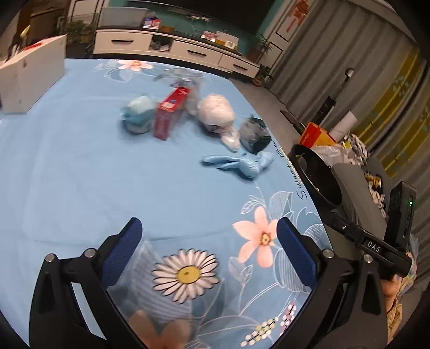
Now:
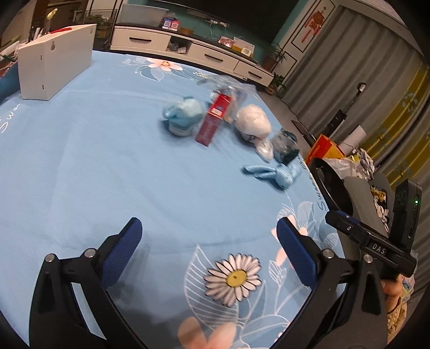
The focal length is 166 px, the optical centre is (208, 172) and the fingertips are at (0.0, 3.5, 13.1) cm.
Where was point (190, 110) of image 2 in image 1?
[139, 107]
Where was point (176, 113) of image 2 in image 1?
[126, 112]
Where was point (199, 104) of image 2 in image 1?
[150, 100]
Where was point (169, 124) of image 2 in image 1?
[127, 123]
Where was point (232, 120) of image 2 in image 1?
[195, 112]
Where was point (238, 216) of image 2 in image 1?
[193, 210]
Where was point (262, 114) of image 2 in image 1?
[223, 102]
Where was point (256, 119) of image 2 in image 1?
[215, 108]
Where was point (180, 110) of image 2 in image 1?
[129, 108]
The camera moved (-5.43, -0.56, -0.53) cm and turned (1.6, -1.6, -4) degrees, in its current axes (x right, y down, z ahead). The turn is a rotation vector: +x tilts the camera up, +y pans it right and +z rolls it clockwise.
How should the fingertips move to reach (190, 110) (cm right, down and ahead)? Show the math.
Match in image 1: (139, 107)
Lens distortion: too large to triangulate
Depth by eye: about 19.9 cm
Right of the camera: about -2.3 cm
Down from the camera: about -7.9 cm
Offset = (right, down, depth) - fingertips = (-2.3, -7.9, 19.9) - (0.0, 3.5, 13.1) = (-2.3, -11.4, 6.8) cm
Between the fingers? no
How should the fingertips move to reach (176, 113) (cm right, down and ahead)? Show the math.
Match in image 1: (126, 112)
Lens distortion: too large to triangulate
Depth by eye: about 20.1 cm
Right of the camera: about -4.1 cm
Down from the camera: about -7.6 cm
Offset = (right, down, depth) - fingertips = (-4.1, -7.6, 20.1) - (0.0, 3.5, 13.1) = (-4.1, -11.1, 7.0) cm
Between the fingers? no
